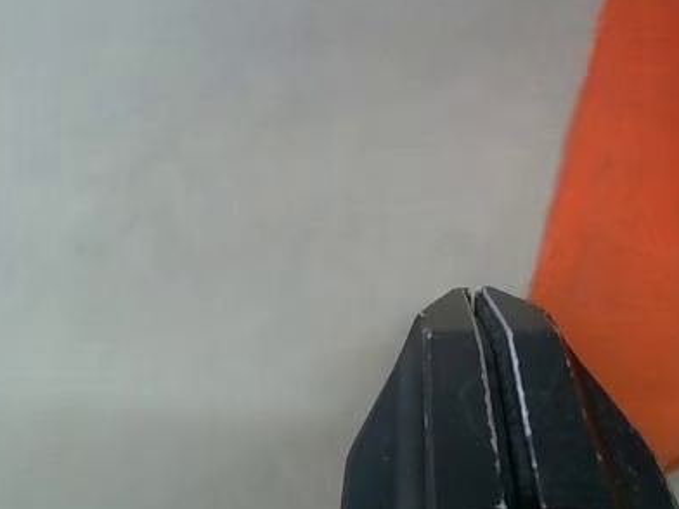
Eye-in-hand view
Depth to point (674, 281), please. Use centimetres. roughly 9.8 cm
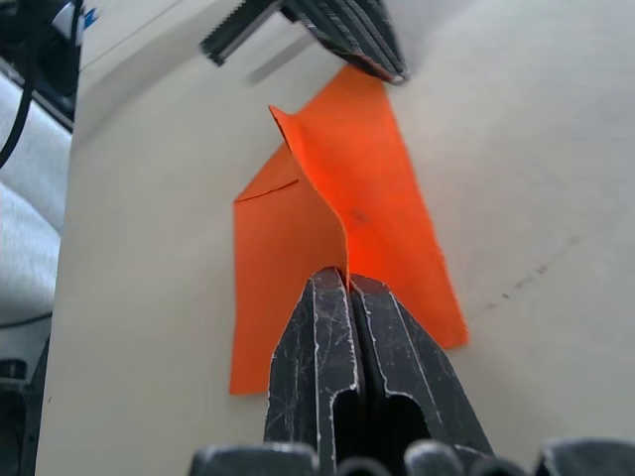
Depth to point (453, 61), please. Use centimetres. roughly 15.2 cm
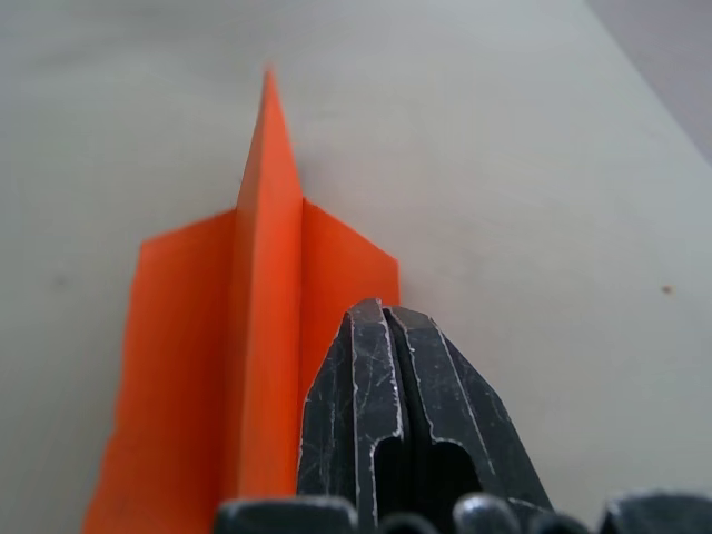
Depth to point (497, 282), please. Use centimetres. roughly 16.0 cm
